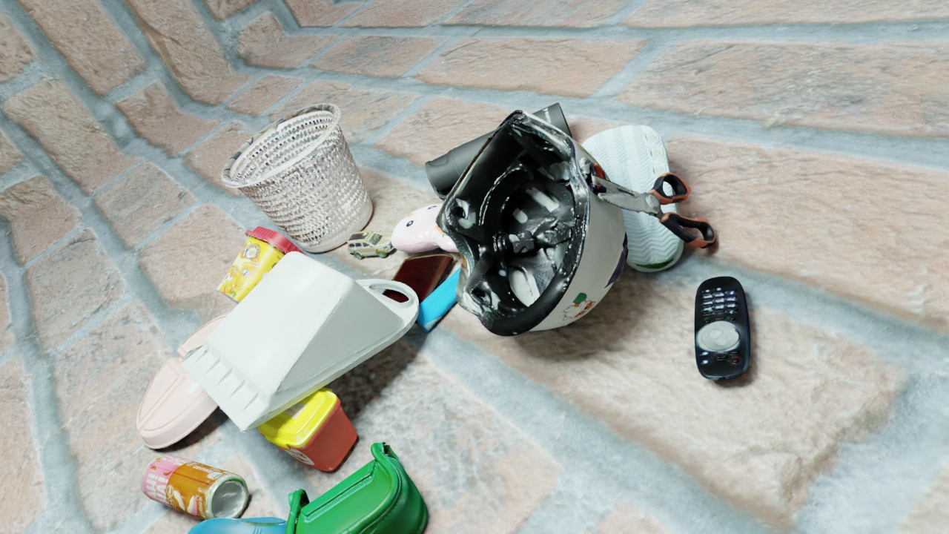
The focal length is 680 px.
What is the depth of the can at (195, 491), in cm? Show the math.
Edges: (143, 474), (247, 506)
Actual size across the line of sight ~ 13.1 cm
Size in pixels = sqrt((247 - 143)**2 + (506 - 474)**2) = 109 px
Depth = focal length * actual size / size in pixels = 680 * 13.1 / 109 = 81.7 cm
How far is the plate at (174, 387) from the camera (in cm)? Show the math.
Edges: (225, 316), (137, 414)
Actual size across the line of sight ~ 19.4 cm
Size in pixels = sqrt((225 - 137)**2 + (414 - 316)**2) = 132 px
Depth = focal length * actual size / size in pixels = 680 * 19.4 / 132 = 99.9 cm
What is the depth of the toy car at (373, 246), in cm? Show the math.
Edges: (347, 249), (393, 246)
Actual size across the line of sight ~ 7.5 cm
Size in pixels = sqrt((393 - 347)**2 + (249 - 246)**2) = 46 px
Depth = focal length * actual size / size in pixels = 680 * 7.5 / 46 = 110.9 cm
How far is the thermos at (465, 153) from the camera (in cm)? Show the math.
Edges: (430, 182), (563, 115)
Actual size across the line of sight ~ 24.6 cm
Size in pixels = sqrt((563 - 430)**2 + (182 - 115)**2) = 149 px
Depth = focal length * actual size / size in pixels = 680 * 24.6 / 149 = 112.3 cm
